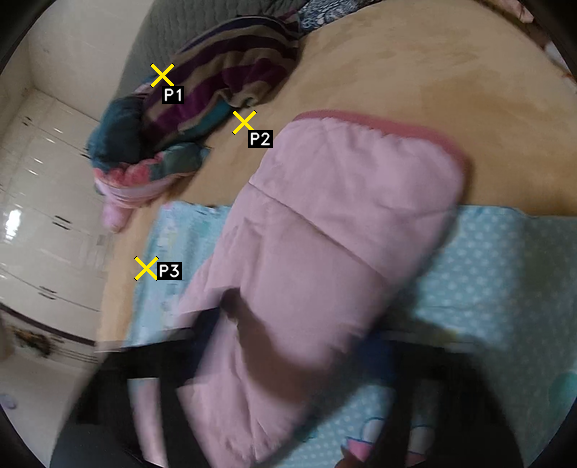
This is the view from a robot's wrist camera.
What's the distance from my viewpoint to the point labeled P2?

Roughly 26.0 centimeters.

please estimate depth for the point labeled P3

31.4 centimeters, roughly.

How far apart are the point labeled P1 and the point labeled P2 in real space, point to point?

I get 25.7 centimeters.

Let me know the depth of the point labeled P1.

29.5 centimeters, roughly.

